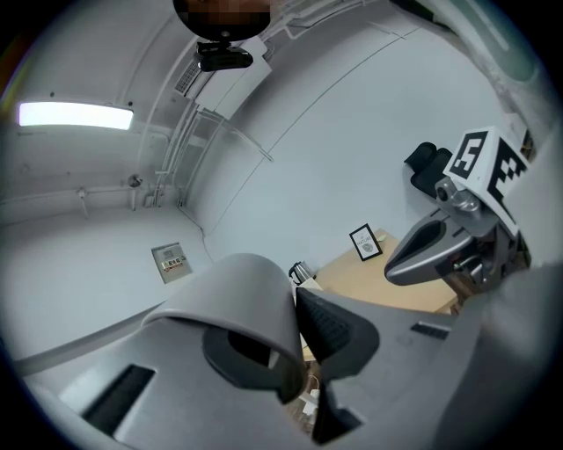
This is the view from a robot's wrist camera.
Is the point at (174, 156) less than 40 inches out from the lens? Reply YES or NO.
NO
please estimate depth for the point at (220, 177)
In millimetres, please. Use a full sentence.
From the lens, the point at (220, 177) is about 1753 millimetres away.
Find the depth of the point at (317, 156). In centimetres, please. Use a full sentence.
The point at (317, 156) is at a depth of 119.3 centimetres.
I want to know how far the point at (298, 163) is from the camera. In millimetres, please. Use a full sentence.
Seen from the camera, the point at (298, 163) lies at a depth of 1283 millimetres.
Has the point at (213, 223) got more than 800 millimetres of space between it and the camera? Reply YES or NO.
YES
